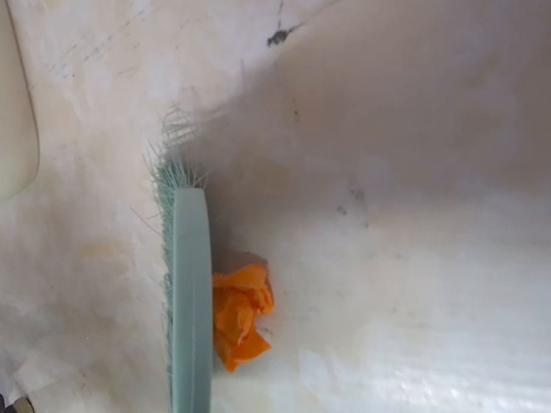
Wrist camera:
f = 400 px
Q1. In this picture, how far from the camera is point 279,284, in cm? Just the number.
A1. 16.3

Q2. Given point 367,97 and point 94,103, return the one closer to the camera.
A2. point 367,97

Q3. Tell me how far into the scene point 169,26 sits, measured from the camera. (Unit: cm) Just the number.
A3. 16.8

